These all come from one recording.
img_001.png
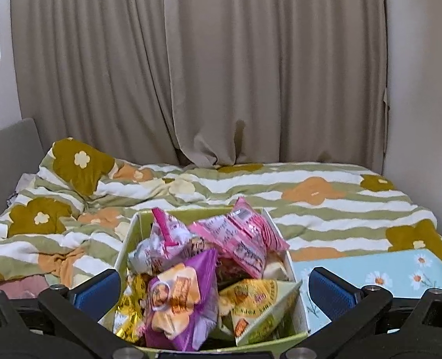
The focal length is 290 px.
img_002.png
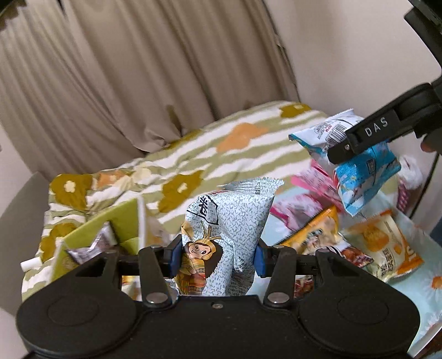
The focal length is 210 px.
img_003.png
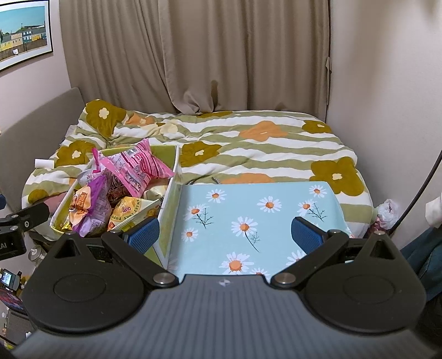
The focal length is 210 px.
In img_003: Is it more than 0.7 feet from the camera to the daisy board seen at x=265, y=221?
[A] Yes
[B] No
A
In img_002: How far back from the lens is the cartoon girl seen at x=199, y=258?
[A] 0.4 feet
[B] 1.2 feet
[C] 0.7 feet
A
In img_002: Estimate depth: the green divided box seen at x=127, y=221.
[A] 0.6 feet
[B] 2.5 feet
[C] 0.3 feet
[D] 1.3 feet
D
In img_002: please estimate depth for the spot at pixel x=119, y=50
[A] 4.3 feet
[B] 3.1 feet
B
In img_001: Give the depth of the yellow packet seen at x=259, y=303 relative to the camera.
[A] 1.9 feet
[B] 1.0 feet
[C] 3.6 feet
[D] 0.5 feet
B
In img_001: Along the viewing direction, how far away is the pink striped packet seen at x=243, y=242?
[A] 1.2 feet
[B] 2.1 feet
A
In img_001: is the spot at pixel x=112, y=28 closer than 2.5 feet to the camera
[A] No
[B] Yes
A
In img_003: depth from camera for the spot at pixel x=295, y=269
0.2 feet
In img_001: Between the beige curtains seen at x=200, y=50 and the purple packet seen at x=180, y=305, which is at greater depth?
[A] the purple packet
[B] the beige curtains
B
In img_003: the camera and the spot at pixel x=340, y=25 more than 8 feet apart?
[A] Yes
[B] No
B
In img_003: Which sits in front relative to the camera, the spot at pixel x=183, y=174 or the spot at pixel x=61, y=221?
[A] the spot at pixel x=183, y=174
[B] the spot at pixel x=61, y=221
B
